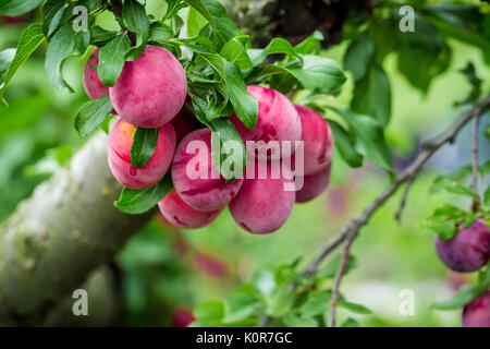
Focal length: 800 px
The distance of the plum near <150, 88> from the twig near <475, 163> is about 344 mm.
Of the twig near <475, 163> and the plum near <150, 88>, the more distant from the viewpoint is the twig.
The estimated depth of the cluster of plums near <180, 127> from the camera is 506 mm.
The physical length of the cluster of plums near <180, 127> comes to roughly 160 mm.
